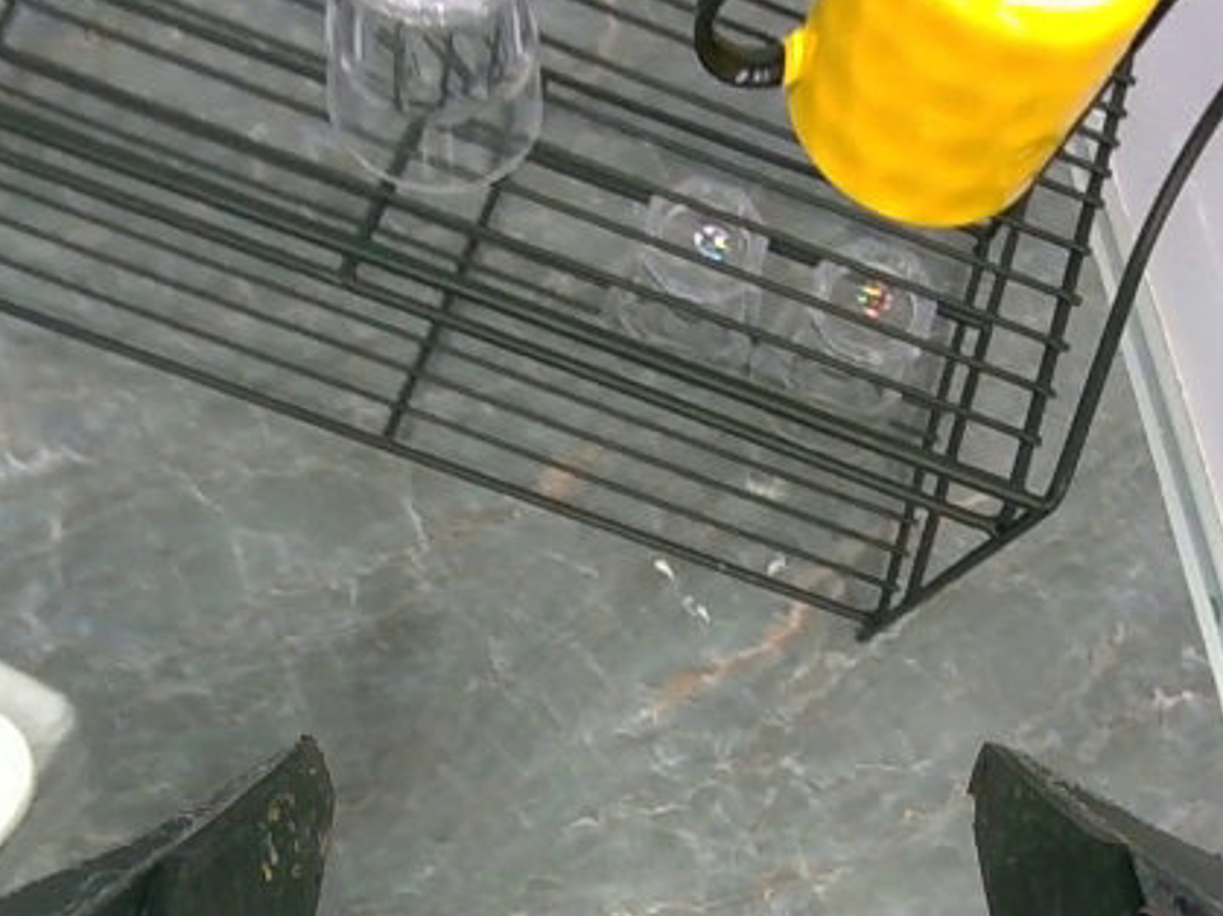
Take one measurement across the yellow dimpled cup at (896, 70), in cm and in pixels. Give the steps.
Actual size ≈ 11.6 cm
Edge pixels: (710, 70), (1110, 70)
Size in pixels = 1110 − 710 = 400 px
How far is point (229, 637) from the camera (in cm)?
44.0
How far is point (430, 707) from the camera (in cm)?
44.5
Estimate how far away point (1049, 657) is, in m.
0.488
